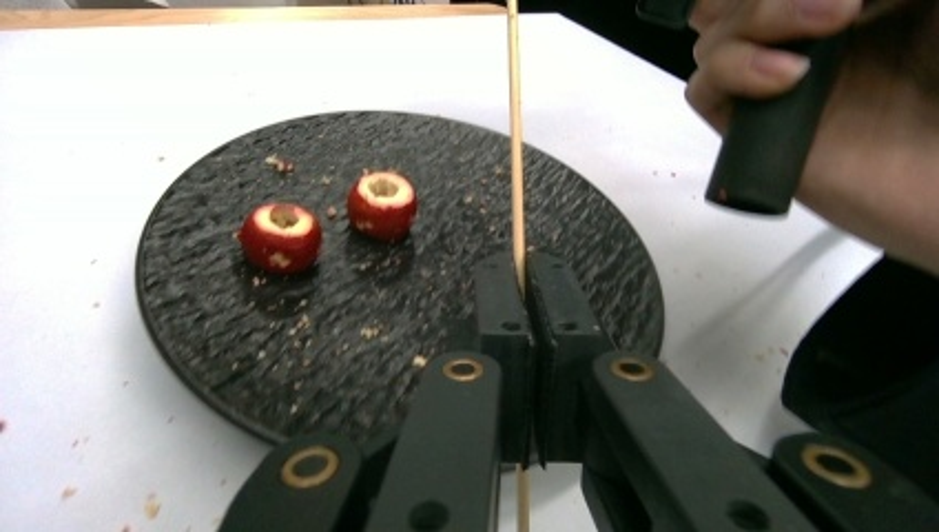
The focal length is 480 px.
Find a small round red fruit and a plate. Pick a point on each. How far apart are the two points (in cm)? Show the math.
Small round red fruit: pixel (282, 231), depth ≈ 17.8 cm
Plate: pixel (295, 349), depth ≈ 16.1 cm
Difference in the image plane ≈ 4.2 cm
Depth difference = 17.8 - 16.1 = 1.7 cm
Distance = √(difference in the image plane² + depth difference²) = √(4.2² + 1.7²) = 4.5 cm
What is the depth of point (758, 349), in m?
0.226
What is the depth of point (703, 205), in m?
0.316
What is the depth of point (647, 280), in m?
0.212
